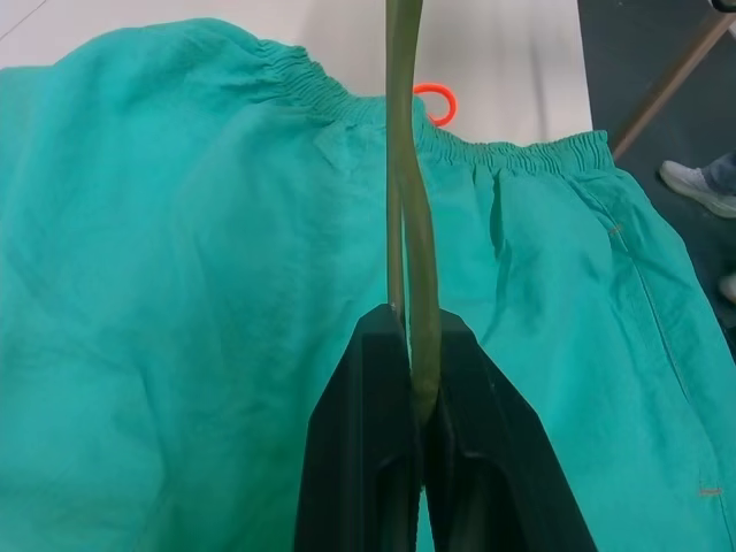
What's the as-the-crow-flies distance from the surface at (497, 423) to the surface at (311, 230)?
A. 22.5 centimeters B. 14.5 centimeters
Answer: B
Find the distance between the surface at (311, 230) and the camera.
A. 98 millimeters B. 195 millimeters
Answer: B
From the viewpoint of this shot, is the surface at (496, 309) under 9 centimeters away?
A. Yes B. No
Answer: B
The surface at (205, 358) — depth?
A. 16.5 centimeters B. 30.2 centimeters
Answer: A
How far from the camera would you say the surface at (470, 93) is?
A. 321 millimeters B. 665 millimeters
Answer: A
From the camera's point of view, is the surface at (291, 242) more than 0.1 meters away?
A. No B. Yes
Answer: B
